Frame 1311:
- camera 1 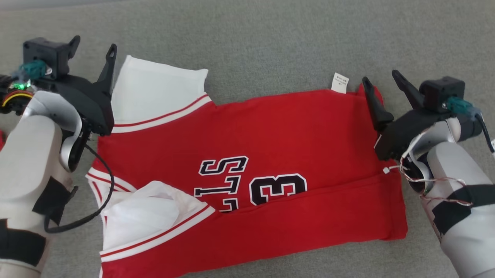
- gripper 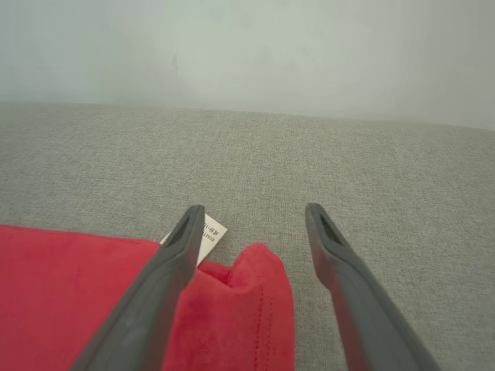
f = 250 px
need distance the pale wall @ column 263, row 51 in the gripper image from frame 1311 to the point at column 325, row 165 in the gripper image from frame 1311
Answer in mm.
Straight line: 247 millimetres.

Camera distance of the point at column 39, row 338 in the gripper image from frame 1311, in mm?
128 millimetres or so.

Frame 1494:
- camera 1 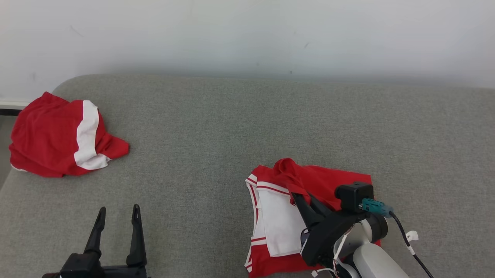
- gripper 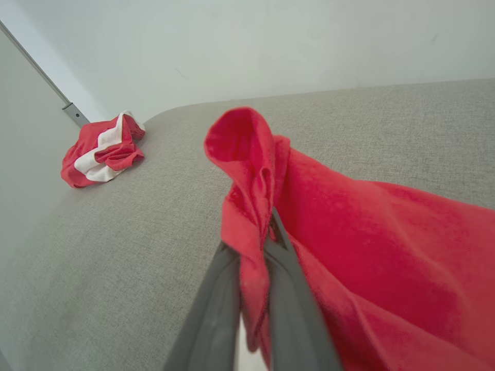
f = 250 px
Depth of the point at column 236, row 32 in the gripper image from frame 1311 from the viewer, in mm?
It's about 370 millimetres away.

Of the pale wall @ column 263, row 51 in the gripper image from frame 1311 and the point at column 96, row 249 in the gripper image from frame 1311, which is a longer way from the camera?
The pale wall @ column 263, row 51 in the gripper image from frame 1311 is further.

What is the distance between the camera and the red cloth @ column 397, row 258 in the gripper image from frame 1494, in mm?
It's about 130 millimetres away.

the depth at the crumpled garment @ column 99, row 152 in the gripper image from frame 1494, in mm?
Close to 405 millimetres.

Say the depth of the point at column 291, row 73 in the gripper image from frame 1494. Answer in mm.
Close to 547 millimetres.

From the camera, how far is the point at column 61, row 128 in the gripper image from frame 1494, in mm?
1004 millimetres, roughly.

